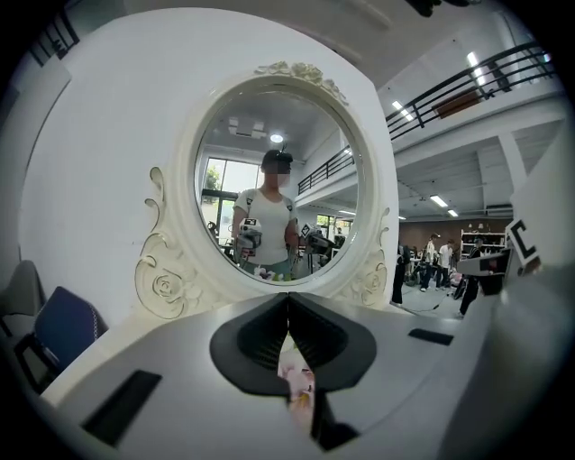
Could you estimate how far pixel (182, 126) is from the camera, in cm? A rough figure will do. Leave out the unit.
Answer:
20
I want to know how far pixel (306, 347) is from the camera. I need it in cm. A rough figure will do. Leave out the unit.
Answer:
8
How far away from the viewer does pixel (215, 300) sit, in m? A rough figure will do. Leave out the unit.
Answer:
0.24
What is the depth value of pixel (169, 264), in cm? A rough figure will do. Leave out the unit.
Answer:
21
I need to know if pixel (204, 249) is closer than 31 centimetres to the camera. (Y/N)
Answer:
Y.
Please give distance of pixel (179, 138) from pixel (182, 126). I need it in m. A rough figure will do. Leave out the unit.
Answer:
0.03
